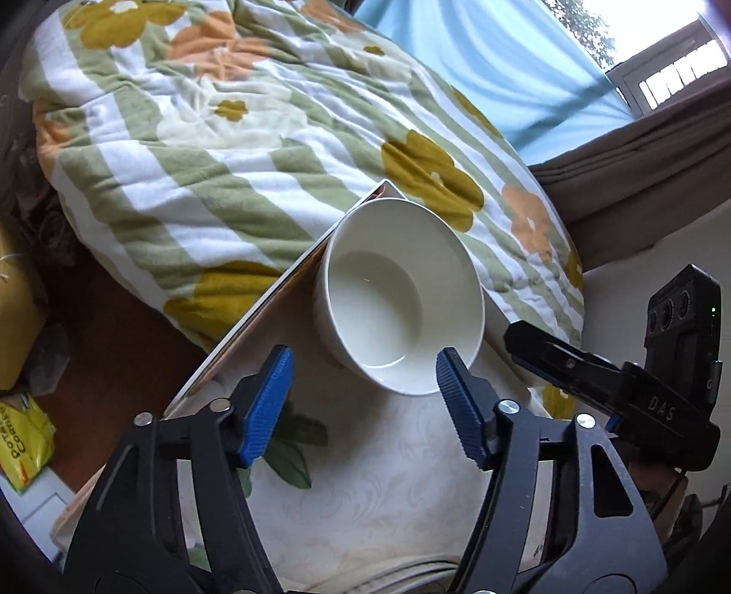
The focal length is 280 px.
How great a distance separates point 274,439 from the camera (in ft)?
0.440

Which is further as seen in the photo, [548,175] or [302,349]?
[548,175]

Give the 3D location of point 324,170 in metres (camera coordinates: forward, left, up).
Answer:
(0.441, 0.068, 0.181)

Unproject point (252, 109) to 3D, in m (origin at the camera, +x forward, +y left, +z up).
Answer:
(0.412, 0.203, 0.307)

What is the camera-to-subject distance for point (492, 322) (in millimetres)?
224

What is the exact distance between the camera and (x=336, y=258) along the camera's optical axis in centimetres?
18.0

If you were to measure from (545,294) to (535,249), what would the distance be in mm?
139

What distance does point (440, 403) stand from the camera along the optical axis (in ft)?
0.647

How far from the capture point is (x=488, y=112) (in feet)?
3.371

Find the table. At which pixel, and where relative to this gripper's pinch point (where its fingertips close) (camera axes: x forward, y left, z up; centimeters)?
[366,480], offset (1.9, -0.1, -9.6)

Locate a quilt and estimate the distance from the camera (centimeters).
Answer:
(229,151), 36.4 centimeters

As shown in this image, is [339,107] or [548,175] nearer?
[339,107]

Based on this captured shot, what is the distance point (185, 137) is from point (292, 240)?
0.839 feet

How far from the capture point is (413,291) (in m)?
0.205

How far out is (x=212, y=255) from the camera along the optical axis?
1.071 feet

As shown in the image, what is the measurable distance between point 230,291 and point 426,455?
11.64 inches

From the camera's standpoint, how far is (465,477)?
187 millimetres

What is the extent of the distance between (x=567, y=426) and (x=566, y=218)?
136.1cm

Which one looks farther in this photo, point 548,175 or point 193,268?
point 548,175
